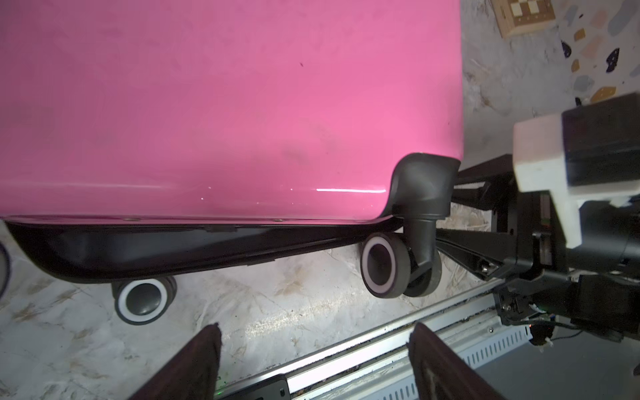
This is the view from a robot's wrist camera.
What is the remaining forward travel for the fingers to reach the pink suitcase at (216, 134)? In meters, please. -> ~0.073 meters
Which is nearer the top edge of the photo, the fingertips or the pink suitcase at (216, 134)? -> the pink suitcase at (216, 134)
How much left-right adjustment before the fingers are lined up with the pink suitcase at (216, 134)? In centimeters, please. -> left by 5.9 centimeters
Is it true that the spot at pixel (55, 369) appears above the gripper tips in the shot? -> no
